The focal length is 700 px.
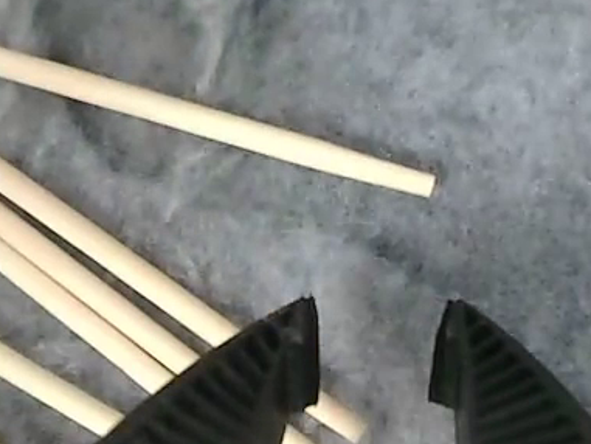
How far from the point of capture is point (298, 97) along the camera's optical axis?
144 millimetres

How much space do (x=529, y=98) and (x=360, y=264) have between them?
0.155ft

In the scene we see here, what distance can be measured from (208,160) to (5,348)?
58 mm

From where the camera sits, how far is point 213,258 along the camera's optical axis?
0.148m

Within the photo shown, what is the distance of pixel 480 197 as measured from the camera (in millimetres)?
139

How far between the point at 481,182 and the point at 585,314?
0.108ft

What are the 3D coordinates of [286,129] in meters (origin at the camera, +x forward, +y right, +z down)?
(0.142, -0.002, -0.019)

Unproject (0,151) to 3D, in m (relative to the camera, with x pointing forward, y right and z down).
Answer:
(0.155, -0.062, -0.015)

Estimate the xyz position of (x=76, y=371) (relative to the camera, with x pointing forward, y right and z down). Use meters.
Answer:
(0.154, -0.046, 0.031)

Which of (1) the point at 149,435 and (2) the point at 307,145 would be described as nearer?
(1) the point at 149,435

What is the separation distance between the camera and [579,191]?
13.5 centimetres

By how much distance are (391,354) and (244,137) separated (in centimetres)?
5.3

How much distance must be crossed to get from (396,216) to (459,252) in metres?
0.015

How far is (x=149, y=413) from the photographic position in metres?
0.099

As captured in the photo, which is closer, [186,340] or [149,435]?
[149,435]

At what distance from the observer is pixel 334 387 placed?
0.145 m

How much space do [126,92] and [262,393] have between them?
0.073 m

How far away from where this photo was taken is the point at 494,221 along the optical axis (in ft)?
0.454

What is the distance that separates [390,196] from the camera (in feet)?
0.465

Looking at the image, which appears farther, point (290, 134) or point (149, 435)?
point (290, 134)

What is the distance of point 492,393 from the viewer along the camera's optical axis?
0.103 meters
